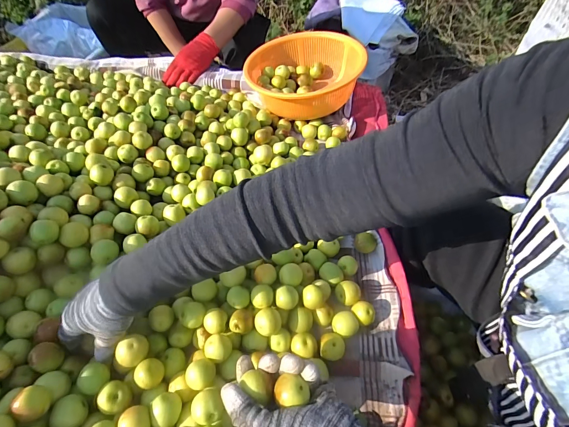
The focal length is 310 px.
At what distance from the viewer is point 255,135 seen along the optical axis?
64.2cm

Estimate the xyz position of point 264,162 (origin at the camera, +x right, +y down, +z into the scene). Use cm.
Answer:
(-3.9, -9.8, 59.7)

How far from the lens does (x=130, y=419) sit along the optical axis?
0.320 m

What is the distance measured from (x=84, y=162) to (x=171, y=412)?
1.409 ft

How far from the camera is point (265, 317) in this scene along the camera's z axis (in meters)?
0.392

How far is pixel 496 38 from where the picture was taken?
68.80 inches

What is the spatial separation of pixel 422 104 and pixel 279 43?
1038 millimetres

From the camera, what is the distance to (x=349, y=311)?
425mm

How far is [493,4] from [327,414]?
223.1 cm

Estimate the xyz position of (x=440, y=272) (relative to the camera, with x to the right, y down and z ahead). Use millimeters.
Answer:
(236, 90, 474)

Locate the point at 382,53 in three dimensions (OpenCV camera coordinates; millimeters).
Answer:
(430, -702, 1370)

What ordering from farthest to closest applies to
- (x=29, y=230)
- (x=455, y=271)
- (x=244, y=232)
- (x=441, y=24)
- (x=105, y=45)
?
(x=441, y=24), (x=105, y=45), (x=455, y=271), (x=29, y=230), (x=244, y=232)

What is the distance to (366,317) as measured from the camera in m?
0.419

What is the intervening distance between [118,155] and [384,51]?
125.3 centimetres

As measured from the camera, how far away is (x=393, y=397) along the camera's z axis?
0.381 m

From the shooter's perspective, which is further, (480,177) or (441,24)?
(441,24)

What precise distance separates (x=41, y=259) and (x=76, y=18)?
63.70 inches

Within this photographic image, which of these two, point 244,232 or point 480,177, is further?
point 244,232

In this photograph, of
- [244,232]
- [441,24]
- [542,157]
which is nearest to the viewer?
[542,157]

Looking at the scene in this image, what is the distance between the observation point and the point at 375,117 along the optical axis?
70.1cm

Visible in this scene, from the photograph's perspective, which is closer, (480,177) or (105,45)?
(480,177)

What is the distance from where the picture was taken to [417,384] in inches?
14.85

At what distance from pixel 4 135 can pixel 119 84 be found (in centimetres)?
29.2
